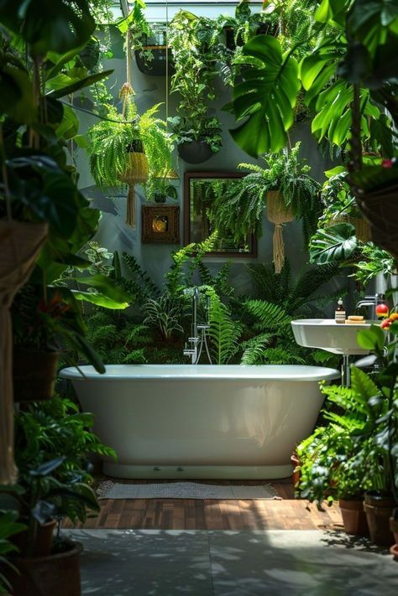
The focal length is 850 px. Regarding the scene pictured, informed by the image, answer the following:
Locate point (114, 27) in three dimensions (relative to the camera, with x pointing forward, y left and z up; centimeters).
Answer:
(626, 62, 200)

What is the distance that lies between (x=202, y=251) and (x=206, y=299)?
381mm

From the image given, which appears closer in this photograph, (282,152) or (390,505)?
(390,505)

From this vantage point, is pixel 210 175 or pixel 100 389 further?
pixel 210 175

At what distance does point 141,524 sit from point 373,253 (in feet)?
6.30

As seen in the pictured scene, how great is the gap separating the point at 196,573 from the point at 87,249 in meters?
3.23

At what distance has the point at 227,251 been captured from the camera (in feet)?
21.7

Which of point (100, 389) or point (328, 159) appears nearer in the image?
point (100, 389)

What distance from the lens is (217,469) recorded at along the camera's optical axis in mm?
5293

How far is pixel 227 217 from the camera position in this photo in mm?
6016

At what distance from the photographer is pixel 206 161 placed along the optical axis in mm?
6656

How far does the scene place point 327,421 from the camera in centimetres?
585

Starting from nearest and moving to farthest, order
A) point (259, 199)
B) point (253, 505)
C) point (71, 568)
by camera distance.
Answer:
point (71, 568) < point (253, 505) < point (259, 199)

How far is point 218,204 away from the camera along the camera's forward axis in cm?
627

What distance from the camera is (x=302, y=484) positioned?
3.86 m

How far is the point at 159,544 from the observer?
151 inches

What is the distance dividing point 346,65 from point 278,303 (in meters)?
4.78

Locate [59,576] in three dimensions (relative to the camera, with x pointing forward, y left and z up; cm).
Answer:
(276, 45, -91)

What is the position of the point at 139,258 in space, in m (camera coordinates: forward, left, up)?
(6.64, 0.46, 0.31)

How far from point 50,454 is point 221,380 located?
2.19 metres

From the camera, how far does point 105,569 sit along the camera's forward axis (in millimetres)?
3459

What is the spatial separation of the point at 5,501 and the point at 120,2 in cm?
391

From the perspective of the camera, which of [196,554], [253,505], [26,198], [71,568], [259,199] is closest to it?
[26,198]
